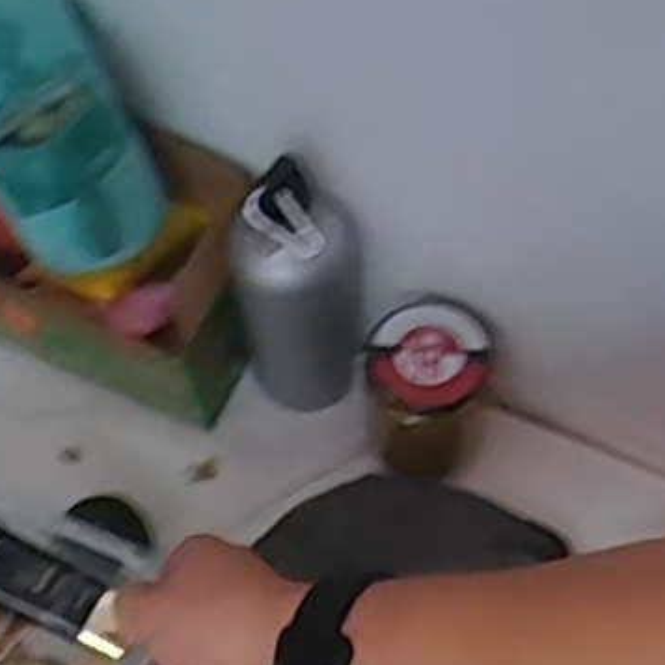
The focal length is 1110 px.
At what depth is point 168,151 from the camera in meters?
0.691

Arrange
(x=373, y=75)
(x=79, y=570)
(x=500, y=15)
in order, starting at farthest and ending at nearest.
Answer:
1. (x=373, y=75)
2. (x=500, y=15)
3. (x=79, y=570)

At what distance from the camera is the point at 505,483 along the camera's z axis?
2.365 ft

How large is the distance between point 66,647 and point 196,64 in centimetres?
65.9

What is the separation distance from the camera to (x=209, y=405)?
0.738 m

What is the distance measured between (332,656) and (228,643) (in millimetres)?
54

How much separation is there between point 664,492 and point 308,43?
516 millimetres

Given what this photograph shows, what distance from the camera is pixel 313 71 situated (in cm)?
103.1

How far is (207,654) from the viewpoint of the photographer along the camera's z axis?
1.661ft

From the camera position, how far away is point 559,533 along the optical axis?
70.6cm

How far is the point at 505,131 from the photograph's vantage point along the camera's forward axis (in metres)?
0.947

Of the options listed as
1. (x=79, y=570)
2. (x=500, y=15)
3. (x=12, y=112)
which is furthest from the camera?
(x=500, y=15)

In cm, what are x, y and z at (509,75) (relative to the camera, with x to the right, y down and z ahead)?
(14.4, -20.9, 89.5)

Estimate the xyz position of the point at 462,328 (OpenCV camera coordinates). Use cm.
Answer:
(7.8, -0.2, 66.2)

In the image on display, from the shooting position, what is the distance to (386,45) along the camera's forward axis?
959 mm

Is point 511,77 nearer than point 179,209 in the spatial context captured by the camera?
No

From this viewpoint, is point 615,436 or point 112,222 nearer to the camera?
point 112,222

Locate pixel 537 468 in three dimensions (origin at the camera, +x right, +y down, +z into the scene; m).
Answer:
(0.134, 0.088, 0.729)

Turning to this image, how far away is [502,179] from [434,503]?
1.307ft

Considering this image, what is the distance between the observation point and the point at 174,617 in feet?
1.684

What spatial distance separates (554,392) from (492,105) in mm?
297

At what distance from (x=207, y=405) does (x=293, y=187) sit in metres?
0.193

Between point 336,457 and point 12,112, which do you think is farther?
point 336,457
